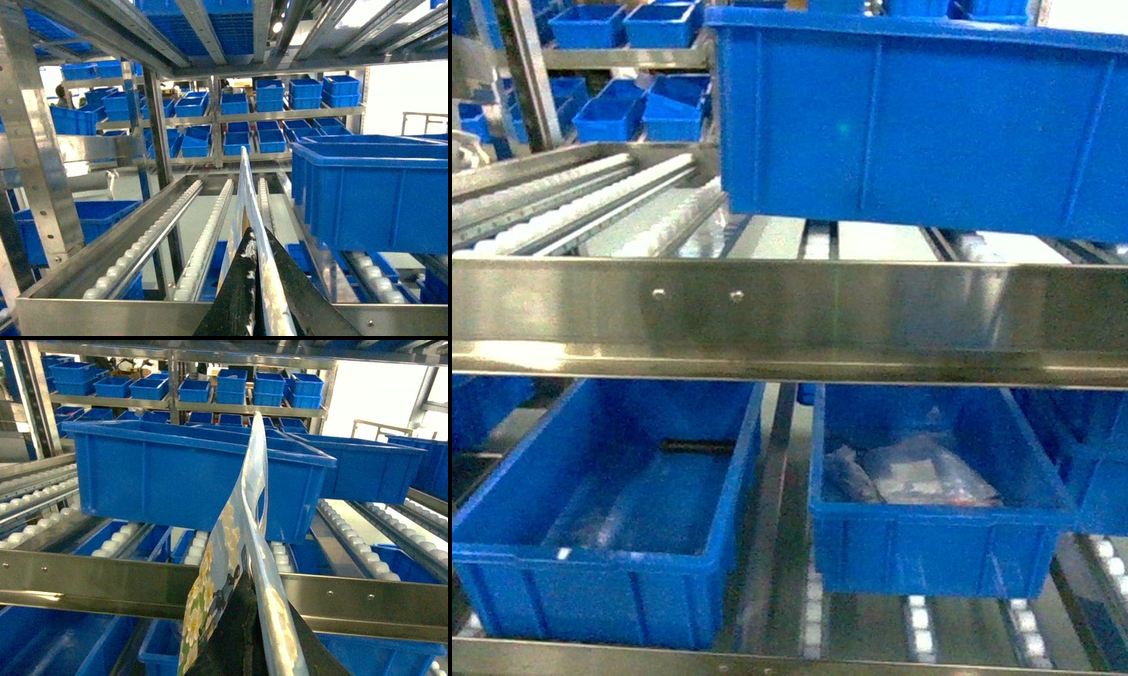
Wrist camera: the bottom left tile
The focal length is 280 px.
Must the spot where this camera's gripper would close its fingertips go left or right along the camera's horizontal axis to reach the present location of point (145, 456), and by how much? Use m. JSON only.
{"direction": "left", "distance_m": 0.158}

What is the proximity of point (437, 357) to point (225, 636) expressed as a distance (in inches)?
49.12

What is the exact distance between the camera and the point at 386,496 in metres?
0.805

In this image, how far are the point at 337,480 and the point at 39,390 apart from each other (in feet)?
3.549

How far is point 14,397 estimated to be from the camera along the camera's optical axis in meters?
1.001

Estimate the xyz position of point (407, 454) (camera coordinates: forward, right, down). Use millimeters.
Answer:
(769, 489, -164)

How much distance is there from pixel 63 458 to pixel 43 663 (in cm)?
75.2

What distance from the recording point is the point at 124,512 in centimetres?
53.9

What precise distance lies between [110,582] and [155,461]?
0.710 ft

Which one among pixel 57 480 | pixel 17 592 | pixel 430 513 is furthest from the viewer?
pixel 57 480

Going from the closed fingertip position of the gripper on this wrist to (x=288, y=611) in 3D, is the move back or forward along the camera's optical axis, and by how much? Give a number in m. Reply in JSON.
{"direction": "back", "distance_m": 0.029}

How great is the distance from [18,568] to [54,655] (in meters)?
0.568

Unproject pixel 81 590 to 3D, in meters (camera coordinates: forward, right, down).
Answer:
(0.425, -0.228, 0.118)

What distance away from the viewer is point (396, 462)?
77.5 centimetres

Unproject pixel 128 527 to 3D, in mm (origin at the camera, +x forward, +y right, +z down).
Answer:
(588, -215, 30)

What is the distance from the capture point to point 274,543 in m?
0.552

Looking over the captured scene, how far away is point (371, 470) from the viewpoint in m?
0.776

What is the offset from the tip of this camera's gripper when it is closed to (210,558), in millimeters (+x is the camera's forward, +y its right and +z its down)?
(48, -20, 1)

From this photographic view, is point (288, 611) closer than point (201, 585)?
Yes

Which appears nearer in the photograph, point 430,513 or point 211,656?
point 211,656

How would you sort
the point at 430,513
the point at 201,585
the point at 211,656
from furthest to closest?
1. the point at 430,513
2. the point at 201,585
3. the point at 211,656

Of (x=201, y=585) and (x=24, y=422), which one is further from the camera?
(x=24, y=422)

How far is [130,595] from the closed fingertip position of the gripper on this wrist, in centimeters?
37.0

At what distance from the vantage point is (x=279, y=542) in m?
0.552

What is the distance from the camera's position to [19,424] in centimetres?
104.2

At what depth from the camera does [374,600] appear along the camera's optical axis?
0.409 meters

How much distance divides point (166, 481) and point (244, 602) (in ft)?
1.506
